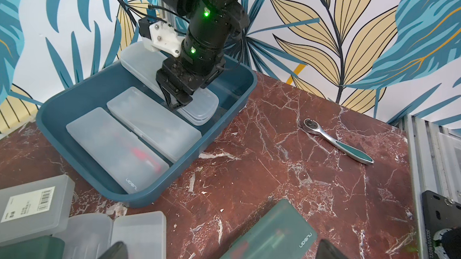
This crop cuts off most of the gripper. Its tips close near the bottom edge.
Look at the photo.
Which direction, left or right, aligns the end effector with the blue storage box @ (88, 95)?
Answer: Left
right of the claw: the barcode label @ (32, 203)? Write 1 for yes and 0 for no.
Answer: 0
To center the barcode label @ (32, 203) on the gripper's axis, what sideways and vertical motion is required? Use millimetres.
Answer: 251 mm left, 110 mm down
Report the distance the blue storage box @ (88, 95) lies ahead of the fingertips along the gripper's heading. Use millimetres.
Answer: 308 mm
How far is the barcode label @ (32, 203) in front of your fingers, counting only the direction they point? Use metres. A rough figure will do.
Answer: 0.14 m
